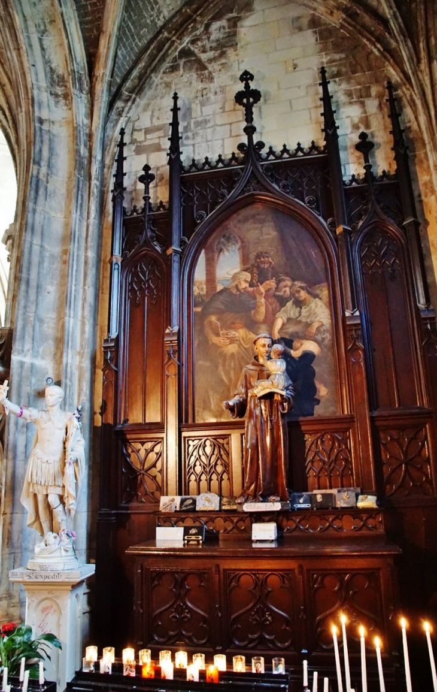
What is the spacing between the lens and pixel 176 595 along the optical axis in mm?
5391

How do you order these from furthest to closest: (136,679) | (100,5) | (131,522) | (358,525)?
(100,5) → (131,522) → (358,525) → (136,679)

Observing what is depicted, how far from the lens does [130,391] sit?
7492 millimetres

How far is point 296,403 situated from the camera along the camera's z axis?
6926 millimetres

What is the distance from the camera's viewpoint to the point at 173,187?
26.1 feet

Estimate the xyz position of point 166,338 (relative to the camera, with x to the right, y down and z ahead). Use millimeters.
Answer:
(-691, -96, 7324)

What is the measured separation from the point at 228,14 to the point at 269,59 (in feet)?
3.97

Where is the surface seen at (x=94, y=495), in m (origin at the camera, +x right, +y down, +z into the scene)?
(-1.64, 1.97, 7.25)

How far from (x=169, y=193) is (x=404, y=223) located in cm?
337

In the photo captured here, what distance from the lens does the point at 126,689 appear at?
272 cm

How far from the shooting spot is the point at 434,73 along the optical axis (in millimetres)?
7406

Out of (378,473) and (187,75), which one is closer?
(378,473)

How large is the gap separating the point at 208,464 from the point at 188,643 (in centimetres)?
218

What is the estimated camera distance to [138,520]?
6.98 m

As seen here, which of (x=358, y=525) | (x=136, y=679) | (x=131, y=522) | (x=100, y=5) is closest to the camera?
(x=136, y=679)

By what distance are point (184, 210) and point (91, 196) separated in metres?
1.42

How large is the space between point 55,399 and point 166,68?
6.12 metres

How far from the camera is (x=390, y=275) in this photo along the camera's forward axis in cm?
715

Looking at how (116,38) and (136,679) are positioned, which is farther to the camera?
(116,38)

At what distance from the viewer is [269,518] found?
6.04 m

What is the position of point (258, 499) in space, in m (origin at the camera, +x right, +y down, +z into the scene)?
(0.45, 1.69, 6.07)

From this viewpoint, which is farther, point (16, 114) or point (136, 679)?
point (16, 114)

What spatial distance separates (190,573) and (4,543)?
236 cm
